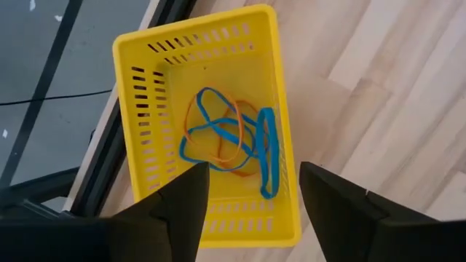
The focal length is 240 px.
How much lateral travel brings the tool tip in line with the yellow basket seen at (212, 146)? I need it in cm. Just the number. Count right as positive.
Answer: -3.1
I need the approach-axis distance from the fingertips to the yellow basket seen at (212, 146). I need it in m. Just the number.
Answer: 0.097
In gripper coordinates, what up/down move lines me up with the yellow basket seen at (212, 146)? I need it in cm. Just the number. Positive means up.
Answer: -2.8
